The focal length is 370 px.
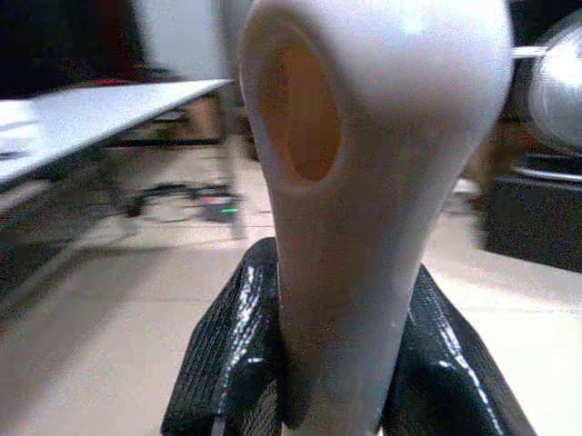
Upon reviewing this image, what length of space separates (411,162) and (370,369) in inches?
1.32

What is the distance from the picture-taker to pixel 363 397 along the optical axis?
6.2 centimetres

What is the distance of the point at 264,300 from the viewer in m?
0.063

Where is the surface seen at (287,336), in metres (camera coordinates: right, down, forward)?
(-0.001, 0.019, 0.060)

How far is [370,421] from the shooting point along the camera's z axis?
0.218 ft

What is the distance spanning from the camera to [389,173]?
2.38 inches

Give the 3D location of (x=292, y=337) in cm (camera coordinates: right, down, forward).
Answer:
(-0.1, 1.9, 5.9)

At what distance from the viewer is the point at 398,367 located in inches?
2.46

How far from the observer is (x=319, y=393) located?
62mm

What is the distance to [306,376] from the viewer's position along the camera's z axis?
61mm

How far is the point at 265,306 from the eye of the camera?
6.3cm

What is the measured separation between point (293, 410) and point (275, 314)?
0.020m

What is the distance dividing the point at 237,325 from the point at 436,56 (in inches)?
2.00

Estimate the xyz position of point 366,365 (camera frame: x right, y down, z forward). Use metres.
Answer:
(0.011, 0.023, 0.058)

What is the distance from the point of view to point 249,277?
2.71 inches
